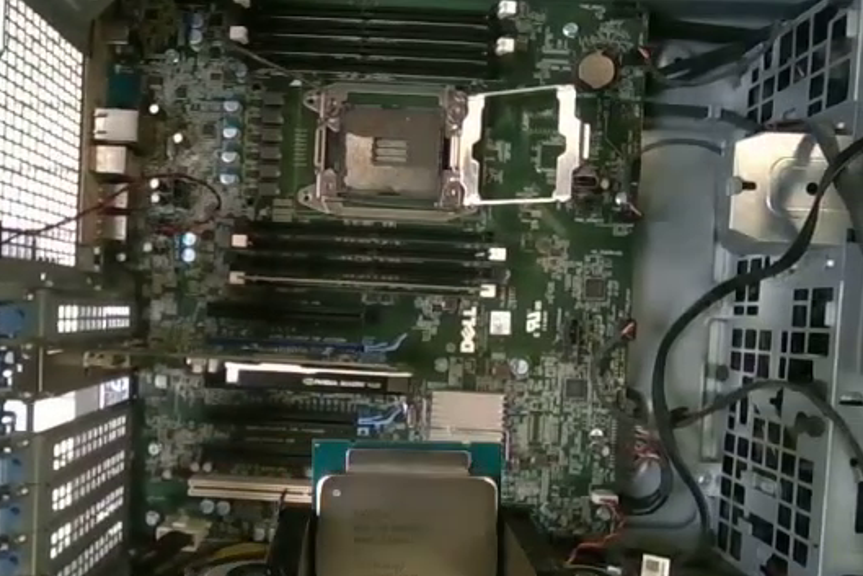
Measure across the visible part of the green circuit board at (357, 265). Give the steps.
Actual span: about 28.6 cm
Opposite edges: (137, 265), (630, 265)
Apparent span = 630 - 137 = 493 px
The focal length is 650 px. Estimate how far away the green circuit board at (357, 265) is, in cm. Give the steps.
Depth = focal length * actual span / apparent span = 650 * 28.6 / 493 = 37.7 cm
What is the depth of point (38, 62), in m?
0.29
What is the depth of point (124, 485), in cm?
37.2
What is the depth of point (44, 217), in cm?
30.6
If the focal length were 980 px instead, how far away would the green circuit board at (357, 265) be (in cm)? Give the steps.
Depth = focal length * actual span / apparent span = 980 * 28.6 / 493 = 56.9 cm
